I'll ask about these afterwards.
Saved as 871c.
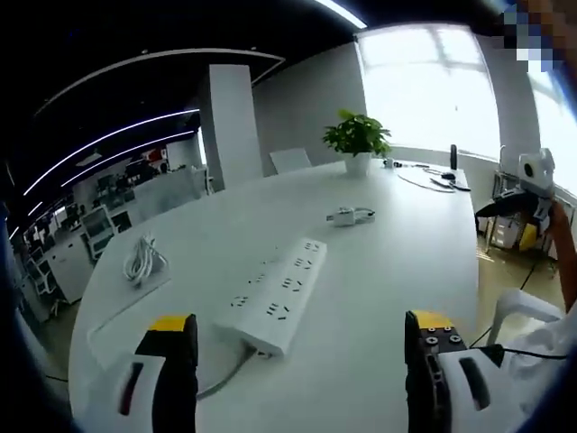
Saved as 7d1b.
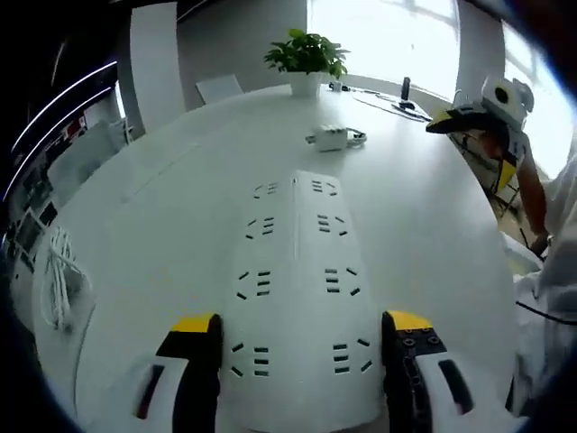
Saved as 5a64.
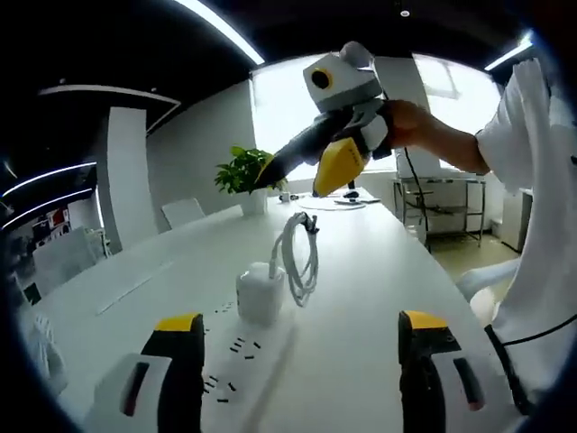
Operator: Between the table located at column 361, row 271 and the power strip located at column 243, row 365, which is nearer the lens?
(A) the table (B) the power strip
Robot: (B) the power strip
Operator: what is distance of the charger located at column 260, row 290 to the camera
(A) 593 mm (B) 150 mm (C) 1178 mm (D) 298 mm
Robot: (B) 150 mm
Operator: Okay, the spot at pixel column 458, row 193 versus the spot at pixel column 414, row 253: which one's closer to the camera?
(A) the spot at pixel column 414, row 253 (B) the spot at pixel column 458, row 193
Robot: (A) the spot at pixel column 414, row 253
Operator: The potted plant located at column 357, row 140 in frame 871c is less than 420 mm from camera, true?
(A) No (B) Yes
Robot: (A) No
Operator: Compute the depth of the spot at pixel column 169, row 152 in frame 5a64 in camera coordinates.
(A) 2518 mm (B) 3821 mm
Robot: (A) 2518 mm
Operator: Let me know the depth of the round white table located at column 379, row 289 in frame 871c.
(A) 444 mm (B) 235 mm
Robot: (B) 235 mm
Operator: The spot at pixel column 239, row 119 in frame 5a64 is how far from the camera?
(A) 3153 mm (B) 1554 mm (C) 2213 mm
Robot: (C) 2213 mm
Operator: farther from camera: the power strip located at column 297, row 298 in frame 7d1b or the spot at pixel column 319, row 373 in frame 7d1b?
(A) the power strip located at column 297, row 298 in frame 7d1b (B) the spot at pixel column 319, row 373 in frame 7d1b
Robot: (A) the power strip located at column 297, row 298 in frame 7d1b
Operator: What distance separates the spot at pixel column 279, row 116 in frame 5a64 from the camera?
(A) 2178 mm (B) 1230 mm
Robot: (A) 2178 mm
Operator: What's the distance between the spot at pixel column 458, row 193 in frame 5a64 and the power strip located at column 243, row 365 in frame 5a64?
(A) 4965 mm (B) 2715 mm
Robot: (B) 2715 mm
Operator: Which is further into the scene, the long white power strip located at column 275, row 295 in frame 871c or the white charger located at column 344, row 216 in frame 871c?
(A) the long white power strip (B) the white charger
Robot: (B) the white charger
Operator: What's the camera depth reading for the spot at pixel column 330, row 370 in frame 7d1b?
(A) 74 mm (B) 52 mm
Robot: (A) 74 mm
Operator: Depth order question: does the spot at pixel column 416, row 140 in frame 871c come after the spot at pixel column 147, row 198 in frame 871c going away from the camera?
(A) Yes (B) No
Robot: (A) Yes
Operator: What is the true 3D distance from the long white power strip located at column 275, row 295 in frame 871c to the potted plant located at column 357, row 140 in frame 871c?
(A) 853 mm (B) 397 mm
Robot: (A) 853 mm
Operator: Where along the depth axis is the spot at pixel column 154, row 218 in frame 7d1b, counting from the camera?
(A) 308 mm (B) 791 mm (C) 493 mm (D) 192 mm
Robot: (D) 192 mm
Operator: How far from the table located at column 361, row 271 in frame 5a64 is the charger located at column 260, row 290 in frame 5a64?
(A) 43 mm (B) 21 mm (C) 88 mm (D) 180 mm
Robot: (D) 180 mm
